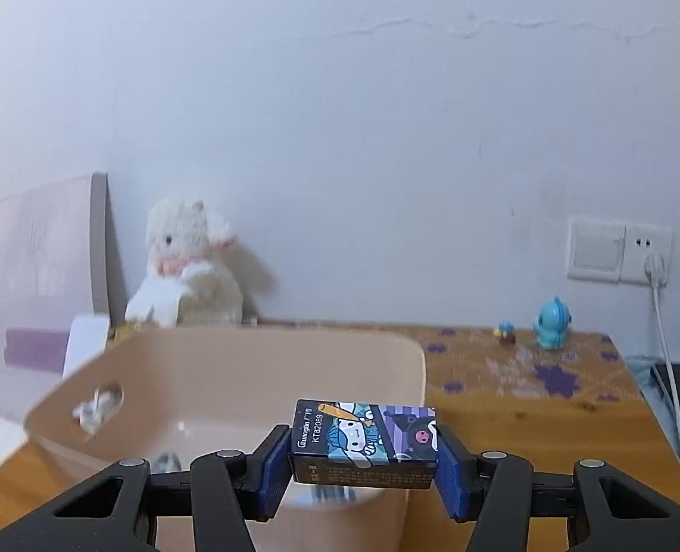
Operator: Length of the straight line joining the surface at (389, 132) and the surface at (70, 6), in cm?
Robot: 73.1 cm
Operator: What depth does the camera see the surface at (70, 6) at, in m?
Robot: 0.673 m
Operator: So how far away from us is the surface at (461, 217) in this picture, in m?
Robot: 0.623 m
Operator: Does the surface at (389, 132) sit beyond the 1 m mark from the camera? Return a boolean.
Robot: false
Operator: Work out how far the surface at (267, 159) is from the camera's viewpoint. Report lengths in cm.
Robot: 67.2 cm
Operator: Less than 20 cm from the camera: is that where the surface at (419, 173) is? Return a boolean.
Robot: false
